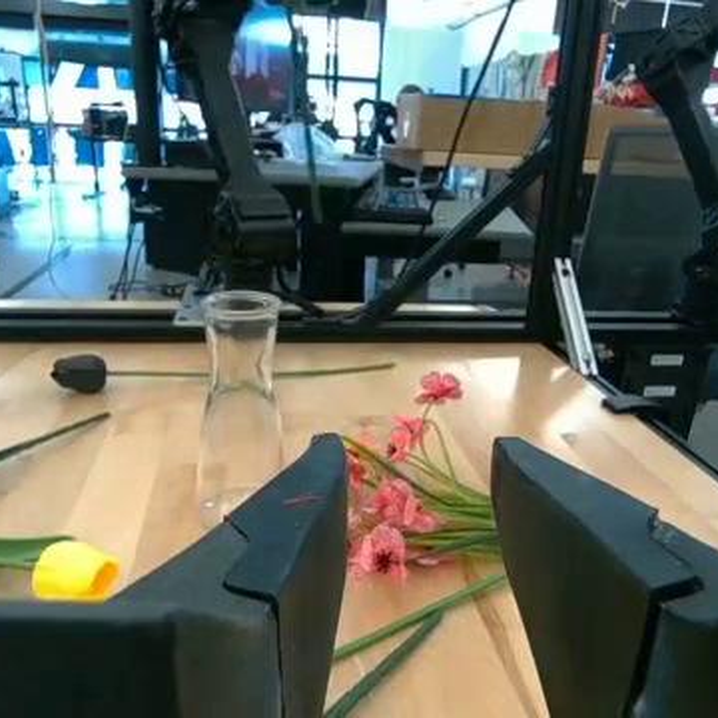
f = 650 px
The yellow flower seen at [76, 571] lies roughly 27.3 cm from the fingertips.
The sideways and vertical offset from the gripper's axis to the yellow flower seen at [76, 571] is 15.4 cm to the left and 14.9 cm down.
